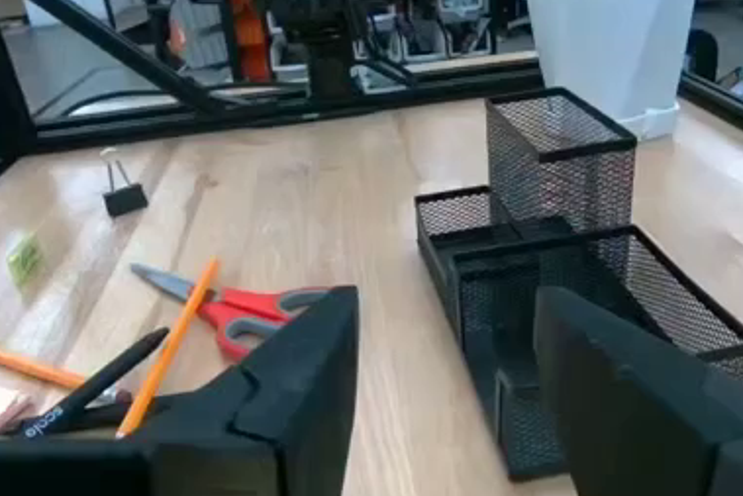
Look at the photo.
- Along the gripper's pointing direction, how far is the fingertip plane from the long orange pencil at (144, 396)? Answer in cm.
- 16.4 cm
- Fingertips: closer than 40 cm to the scissors? Return a boolean.
- true
- to point at the black pen at (53, 422) how must the gripper move in left right and up down
Answer in cm.
- left by 17.1 cm / down by 15.0 cm
- Work out how far left or right the long orange pencil at (144, 396) is from the claw. Answer in cm.
- left by 13.1 cm
- vertical distance from gripper axis to the long orange pencil at (144, 396) (tool frame)? Answer in cm.
- down by 14.5 cm
